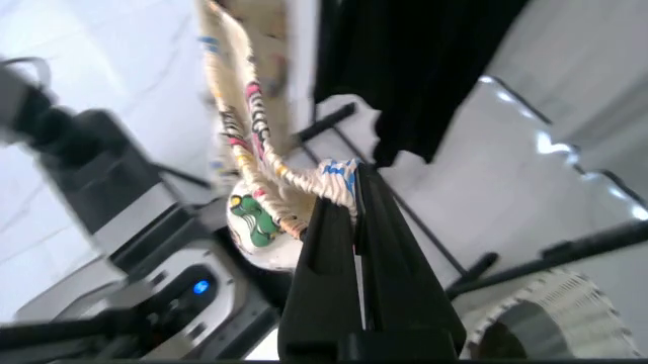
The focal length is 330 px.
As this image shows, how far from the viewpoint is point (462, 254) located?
1071mm

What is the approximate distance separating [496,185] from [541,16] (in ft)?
1.899

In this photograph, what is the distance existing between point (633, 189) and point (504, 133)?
18.45 inches

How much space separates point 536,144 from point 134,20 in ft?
5.656

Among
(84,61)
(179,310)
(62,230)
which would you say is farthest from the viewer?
(84,61)

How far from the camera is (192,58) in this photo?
132.4 centimetres

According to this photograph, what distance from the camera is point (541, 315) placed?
0.731m

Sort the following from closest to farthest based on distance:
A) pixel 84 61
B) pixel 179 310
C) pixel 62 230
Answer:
pixel 179 310 < pixel 62 230 < pixel 84 61

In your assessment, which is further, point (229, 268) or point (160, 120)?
point (160, 120)

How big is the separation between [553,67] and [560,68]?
2.8cm

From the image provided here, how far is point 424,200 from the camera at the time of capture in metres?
1.143

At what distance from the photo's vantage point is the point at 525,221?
113.1 centimetres

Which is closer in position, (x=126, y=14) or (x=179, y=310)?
(x=179, y=310)

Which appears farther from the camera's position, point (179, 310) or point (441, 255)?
point (441, 255)

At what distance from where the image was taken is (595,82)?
3.421ft

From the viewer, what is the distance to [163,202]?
54.8cm

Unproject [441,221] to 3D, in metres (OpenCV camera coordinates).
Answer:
(0.404, 0.134, 1.114)

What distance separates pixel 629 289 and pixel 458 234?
1.876ft

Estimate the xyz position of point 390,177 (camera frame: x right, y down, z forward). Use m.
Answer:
(0.240, -0.018, 1.175)

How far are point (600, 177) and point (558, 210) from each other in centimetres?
22.7

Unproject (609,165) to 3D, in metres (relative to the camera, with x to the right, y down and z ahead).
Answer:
(0.992, -0.060, 1.126)

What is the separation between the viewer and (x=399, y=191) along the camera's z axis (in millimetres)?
1157

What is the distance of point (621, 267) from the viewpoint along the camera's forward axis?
3.555 feet
